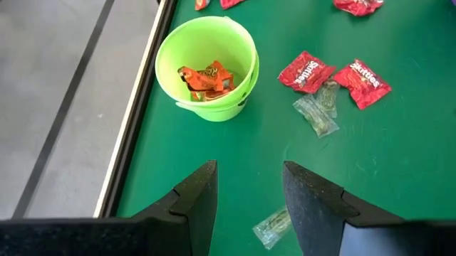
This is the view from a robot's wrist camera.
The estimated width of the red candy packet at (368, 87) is 0.054 m.
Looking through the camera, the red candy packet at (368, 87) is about 0.389 m away.
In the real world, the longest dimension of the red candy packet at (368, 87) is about 0.076 m.
